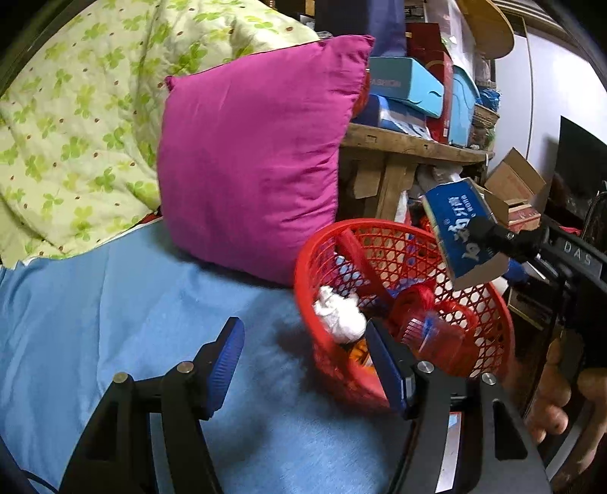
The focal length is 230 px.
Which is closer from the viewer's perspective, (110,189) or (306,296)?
(306,296)

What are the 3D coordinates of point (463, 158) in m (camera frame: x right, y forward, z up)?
(0.635, 0.697, 0.408)

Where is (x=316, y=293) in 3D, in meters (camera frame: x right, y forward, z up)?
(0.013, 0.221, -0.031)

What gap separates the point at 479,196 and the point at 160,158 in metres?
0.45

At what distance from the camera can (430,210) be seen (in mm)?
181

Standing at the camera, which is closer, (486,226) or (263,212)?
(486,226)

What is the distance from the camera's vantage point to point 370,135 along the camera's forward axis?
33.1cm

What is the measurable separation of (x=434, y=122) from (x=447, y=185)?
21.41 inches

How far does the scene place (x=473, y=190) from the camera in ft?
0.50

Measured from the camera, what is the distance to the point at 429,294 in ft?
0.75

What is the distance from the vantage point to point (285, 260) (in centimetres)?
31.3

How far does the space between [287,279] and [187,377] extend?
0.923ft

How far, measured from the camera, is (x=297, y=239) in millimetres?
291

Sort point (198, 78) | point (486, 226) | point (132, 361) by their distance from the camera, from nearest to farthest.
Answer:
point (486, 226) → point (132, 361) → point (198, 78)

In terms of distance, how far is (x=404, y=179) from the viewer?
524 millimetres

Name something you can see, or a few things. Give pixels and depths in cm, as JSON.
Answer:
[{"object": "cluttered wooden table", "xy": [410, 144], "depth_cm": 41.3}, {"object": "blue bedsheet", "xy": [114, 304], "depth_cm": 30.6}, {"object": "carton", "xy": [465, 232], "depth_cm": 15.1}]

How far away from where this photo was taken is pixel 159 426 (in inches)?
6.79
